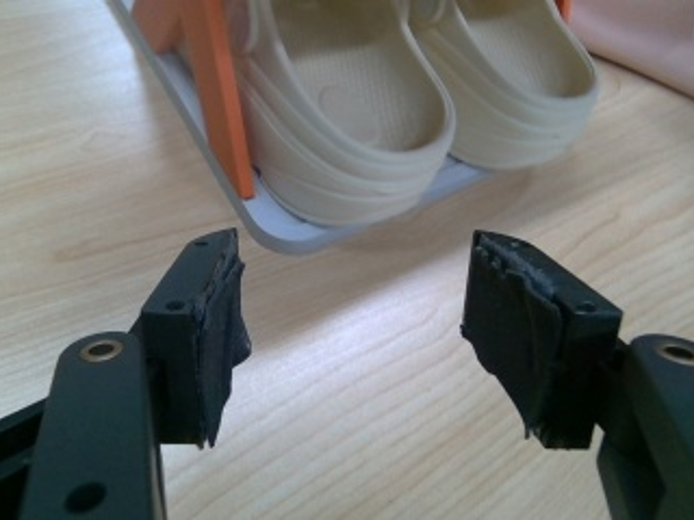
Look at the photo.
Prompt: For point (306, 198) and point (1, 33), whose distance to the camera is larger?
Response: point (1, 33)

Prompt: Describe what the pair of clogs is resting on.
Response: The clogs are resting on the flat grey base of a rack.

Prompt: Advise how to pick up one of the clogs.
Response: Pinch the rim of one clog gently and lift it straight up without knocking the other one.

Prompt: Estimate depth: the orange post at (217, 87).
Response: 19.6 centimetres

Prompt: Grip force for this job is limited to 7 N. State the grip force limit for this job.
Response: 7 N

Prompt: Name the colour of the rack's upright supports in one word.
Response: Orange

